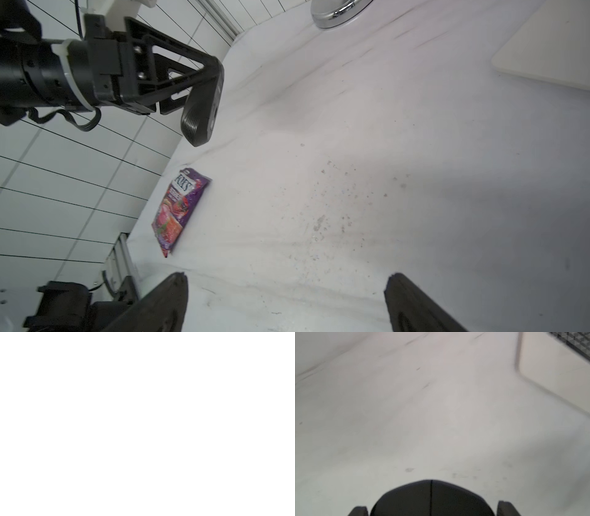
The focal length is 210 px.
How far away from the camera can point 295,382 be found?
0.176 m

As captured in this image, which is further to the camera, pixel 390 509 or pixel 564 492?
pixel 564 492

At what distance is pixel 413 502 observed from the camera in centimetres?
8.2

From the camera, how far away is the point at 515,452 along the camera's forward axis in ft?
1.017

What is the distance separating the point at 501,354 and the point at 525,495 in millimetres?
185

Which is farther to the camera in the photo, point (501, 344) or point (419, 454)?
point (501, 344)

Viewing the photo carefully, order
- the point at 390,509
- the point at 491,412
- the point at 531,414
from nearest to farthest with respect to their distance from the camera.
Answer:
the point at 390,509
the point at 491,412
the point at 531,414

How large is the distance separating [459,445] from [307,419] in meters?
0.166

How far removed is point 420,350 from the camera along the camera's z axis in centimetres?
23.9

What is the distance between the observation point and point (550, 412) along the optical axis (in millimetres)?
350

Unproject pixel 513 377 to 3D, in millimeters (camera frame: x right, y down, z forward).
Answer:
(101, -65, 313)

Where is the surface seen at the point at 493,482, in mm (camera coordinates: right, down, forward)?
(62, 66, 289)

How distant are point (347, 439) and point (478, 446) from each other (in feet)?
0.521

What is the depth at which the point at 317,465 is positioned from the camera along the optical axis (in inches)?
7.34

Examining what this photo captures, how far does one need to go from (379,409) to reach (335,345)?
0.075 m

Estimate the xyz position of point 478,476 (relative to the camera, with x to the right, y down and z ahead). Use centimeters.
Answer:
(4.3, 5.8, 27.8)

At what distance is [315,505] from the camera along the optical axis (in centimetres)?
18.6

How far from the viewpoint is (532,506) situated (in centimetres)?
32.3

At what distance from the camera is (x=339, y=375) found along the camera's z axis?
0.194 m

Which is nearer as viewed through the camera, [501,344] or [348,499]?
[348,499]

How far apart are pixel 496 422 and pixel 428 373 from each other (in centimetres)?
11.3

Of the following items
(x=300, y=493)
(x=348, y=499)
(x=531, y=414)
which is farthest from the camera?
(x=531, y=414)

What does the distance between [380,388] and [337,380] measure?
1.71 inches
